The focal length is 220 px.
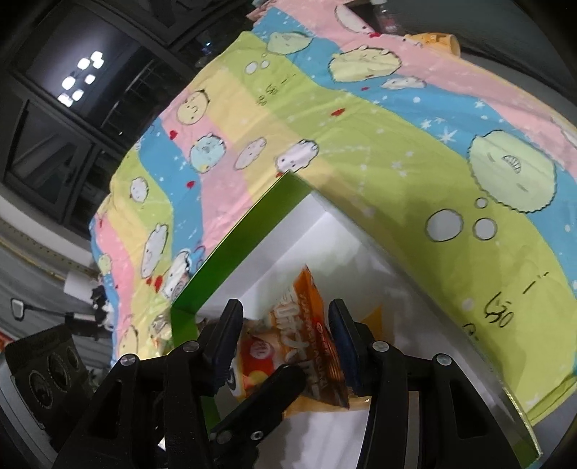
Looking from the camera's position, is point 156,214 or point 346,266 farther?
point 156,214

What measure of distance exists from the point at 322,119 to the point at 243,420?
37.8 centimetres

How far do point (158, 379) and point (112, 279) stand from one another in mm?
771

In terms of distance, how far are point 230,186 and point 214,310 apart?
0.23m

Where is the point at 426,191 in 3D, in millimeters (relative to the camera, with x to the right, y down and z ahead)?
(132, -52, 175)

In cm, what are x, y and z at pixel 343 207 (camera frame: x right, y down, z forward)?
(5.9, -4.0, 22.3)

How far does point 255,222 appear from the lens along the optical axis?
202mm

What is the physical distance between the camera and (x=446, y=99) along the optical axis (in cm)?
19.6

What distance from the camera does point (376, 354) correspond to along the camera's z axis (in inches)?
2.82

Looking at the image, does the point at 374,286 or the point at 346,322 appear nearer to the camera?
the point at 346,322

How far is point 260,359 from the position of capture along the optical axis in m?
0.13

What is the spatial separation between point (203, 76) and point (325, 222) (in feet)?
1.81

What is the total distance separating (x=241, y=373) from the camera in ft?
0.45

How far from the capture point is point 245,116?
17.89 inches

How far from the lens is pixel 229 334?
0.09 m

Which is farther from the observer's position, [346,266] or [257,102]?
[257,102]

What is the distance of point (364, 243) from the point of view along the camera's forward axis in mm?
188

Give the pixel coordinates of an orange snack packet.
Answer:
(307, 336)
